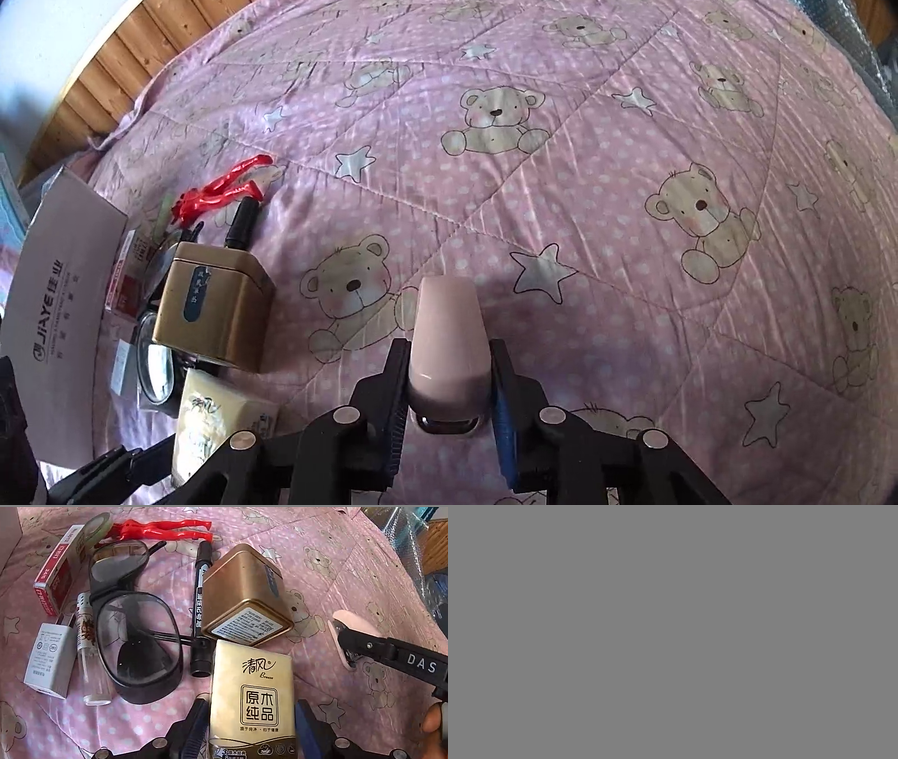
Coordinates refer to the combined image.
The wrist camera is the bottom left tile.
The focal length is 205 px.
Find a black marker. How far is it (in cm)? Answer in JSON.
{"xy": [199, 604], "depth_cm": 14.4}
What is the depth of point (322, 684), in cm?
17.0
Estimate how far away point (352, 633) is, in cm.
17.1
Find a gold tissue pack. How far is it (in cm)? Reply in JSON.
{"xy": [252, 708], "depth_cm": 11.2}
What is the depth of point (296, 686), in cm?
15.9
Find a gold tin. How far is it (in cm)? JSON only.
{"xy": [245, 598], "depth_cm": 10.8}
